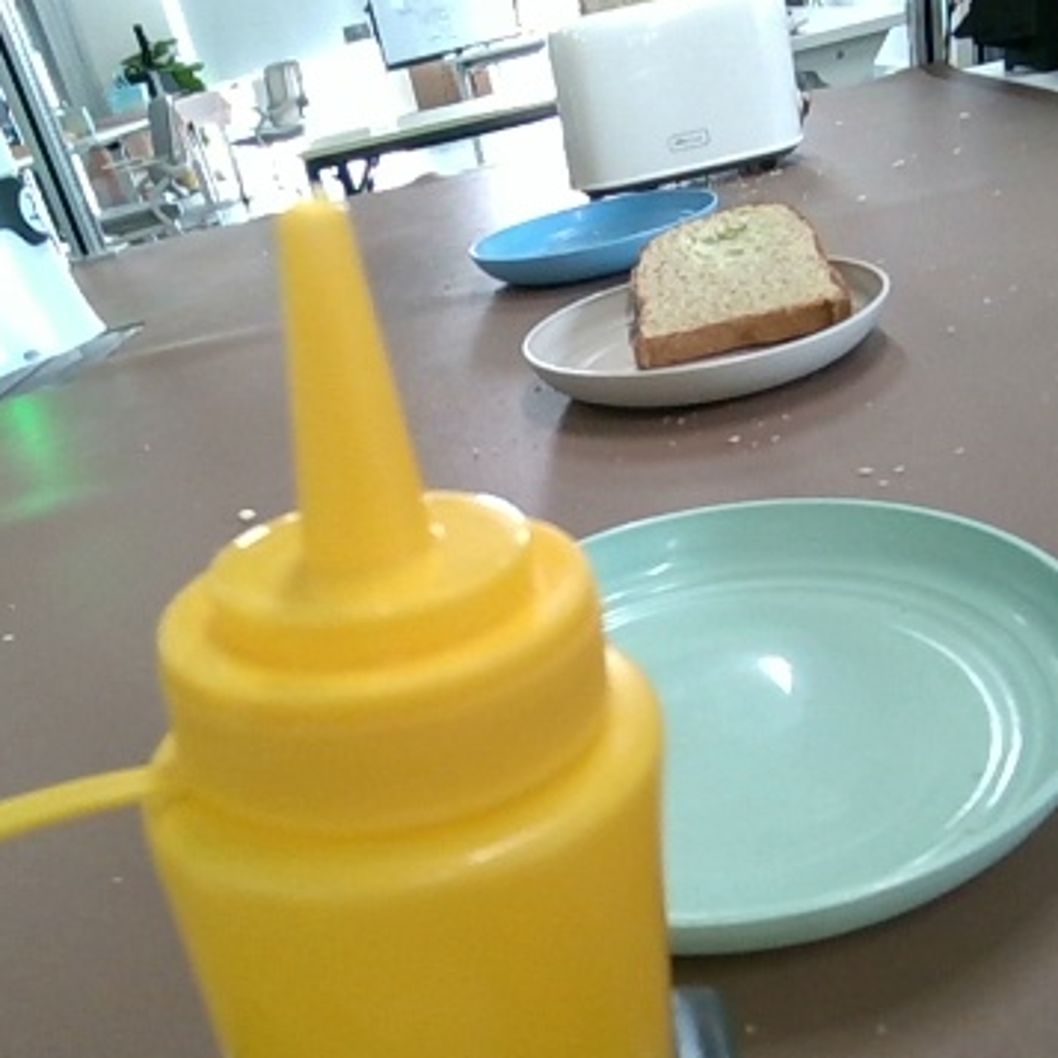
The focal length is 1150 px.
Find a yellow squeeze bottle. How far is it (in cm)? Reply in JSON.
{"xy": [407, 798], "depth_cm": 8.5}
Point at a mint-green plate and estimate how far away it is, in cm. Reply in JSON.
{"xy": [887, 680], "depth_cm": 32.2}
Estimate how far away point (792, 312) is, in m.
0.601
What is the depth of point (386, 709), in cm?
8.2
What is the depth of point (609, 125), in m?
1.079
